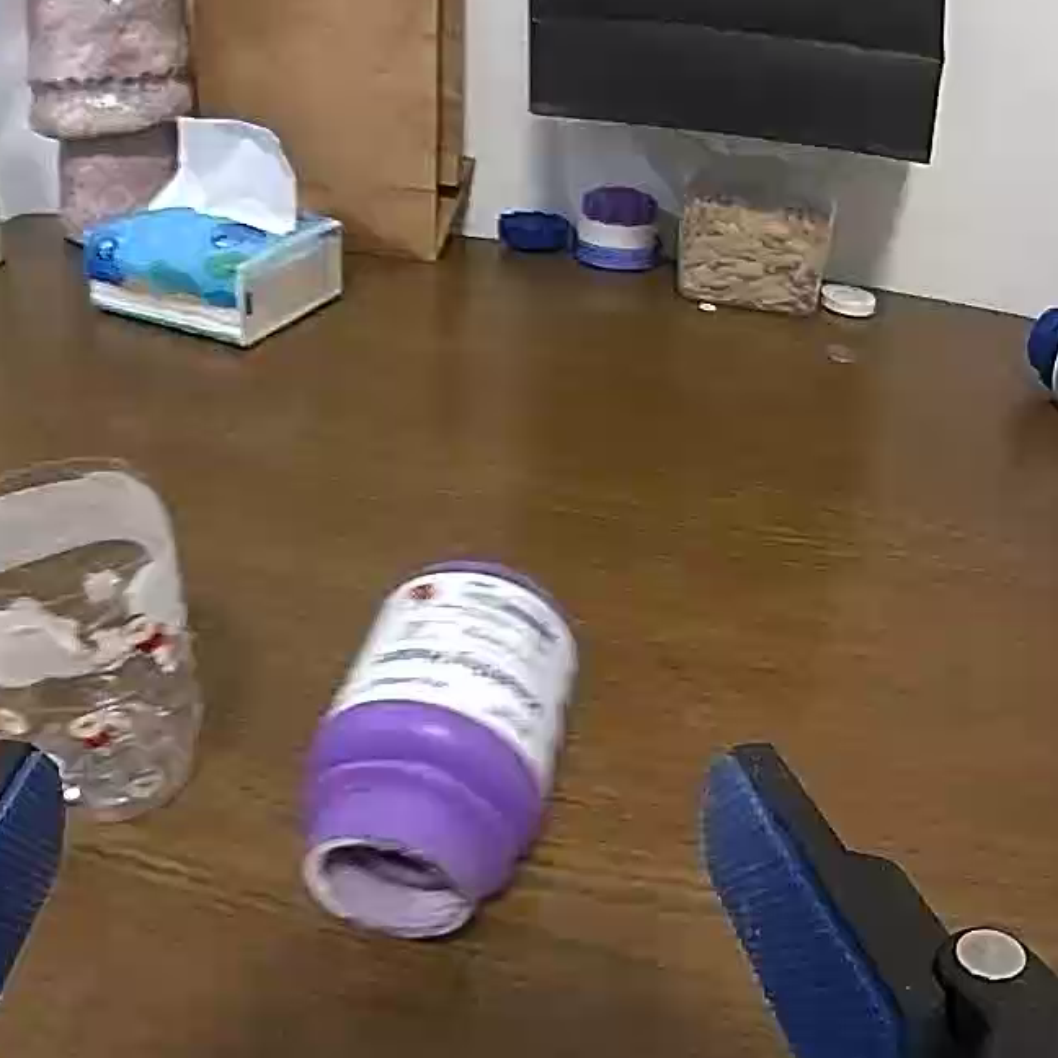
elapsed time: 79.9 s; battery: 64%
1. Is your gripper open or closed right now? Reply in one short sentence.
My gripper is open.
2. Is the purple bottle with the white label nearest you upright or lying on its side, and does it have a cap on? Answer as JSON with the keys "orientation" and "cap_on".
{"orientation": "lying on its side", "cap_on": false}
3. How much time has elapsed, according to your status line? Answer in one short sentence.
The elapsed time is 79.9 s.
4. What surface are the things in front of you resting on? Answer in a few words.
A brown wood-grain tabletop.
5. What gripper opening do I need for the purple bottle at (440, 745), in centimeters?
It's about 6.2 cm across.
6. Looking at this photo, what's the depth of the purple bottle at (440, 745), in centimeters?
About 23.9 cm from the camera.
